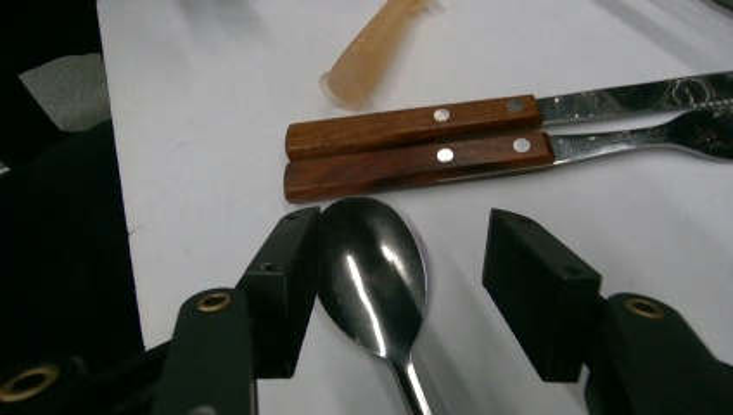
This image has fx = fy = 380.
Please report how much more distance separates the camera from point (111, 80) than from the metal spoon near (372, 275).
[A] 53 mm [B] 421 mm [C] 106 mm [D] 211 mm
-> [C] 106 mm
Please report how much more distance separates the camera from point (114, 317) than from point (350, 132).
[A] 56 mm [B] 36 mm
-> [A] 56 mm
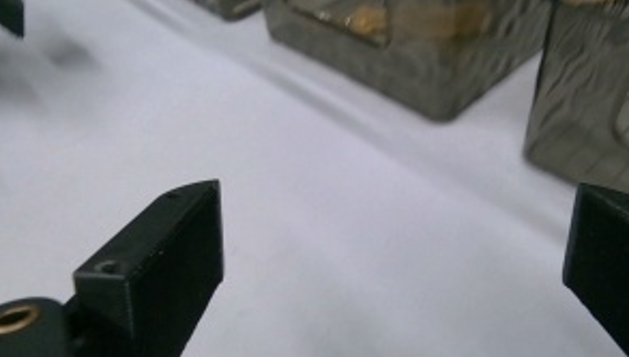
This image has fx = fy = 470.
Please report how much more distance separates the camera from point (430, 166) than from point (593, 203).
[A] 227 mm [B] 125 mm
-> [B] 125 mm
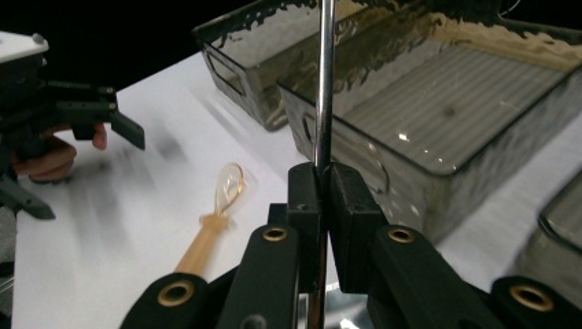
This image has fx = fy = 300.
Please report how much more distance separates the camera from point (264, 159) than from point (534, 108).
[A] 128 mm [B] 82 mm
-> [A] 128 mm
